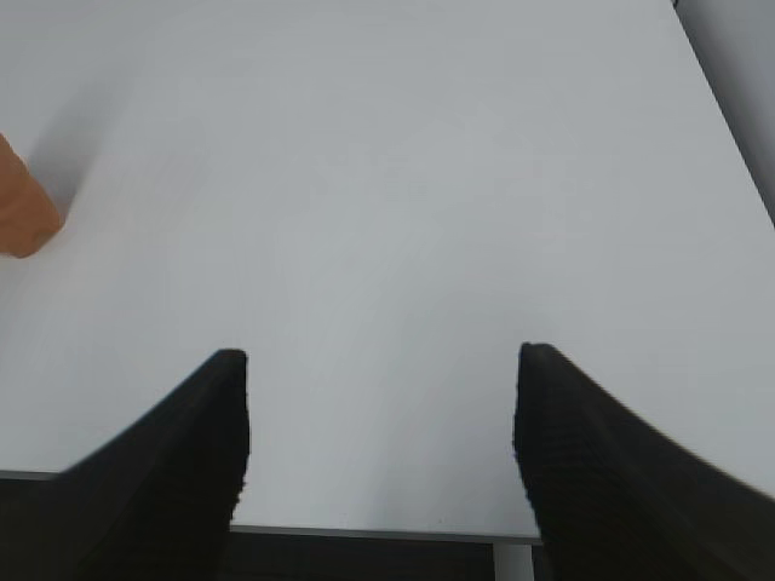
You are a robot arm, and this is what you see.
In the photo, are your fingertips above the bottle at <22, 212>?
no

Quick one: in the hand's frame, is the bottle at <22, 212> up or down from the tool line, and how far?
down: 68 millimetres

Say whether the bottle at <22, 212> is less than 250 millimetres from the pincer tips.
no

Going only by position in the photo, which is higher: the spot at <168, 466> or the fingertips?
the fingertips

